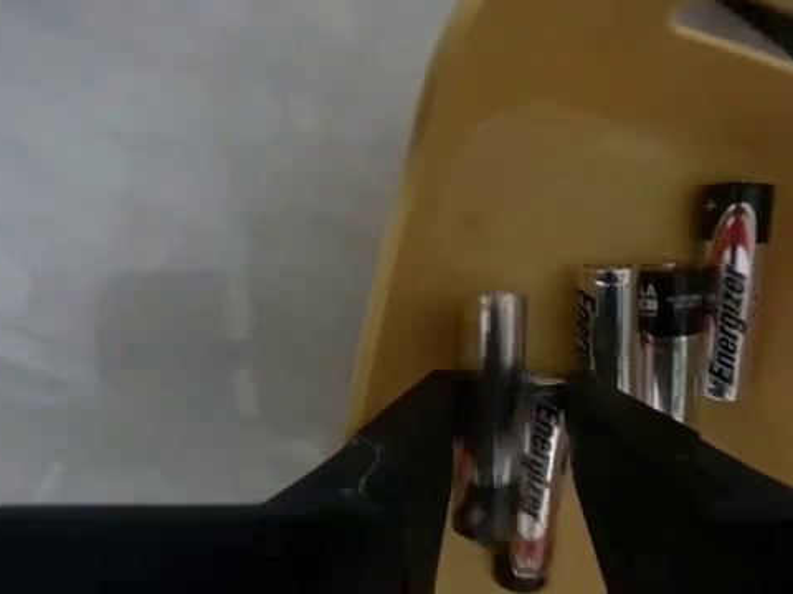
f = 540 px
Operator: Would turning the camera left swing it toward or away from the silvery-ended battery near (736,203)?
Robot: away from
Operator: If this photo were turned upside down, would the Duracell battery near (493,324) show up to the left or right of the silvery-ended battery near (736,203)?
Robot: right
